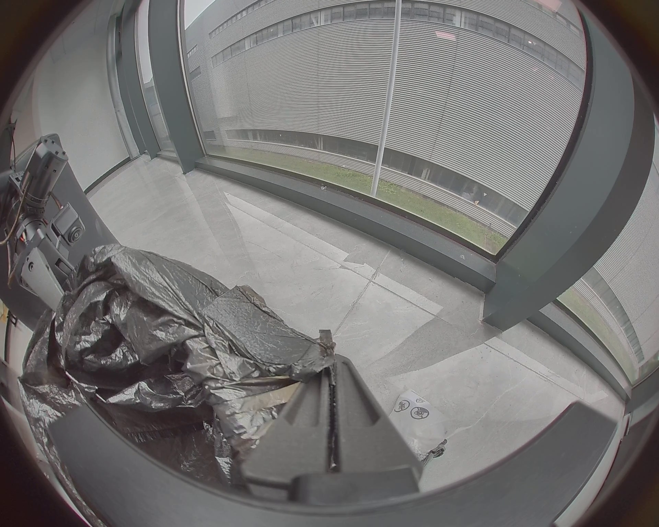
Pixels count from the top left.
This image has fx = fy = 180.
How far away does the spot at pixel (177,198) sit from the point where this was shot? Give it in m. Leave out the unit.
0.600
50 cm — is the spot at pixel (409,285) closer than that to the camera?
Yep
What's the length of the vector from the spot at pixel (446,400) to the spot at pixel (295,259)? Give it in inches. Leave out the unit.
15.9
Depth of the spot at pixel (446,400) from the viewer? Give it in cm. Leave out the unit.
21.5
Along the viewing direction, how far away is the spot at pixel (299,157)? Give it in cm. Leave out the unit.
50.6
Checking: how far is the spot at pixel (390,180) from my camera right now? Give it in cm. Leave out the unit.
40.2
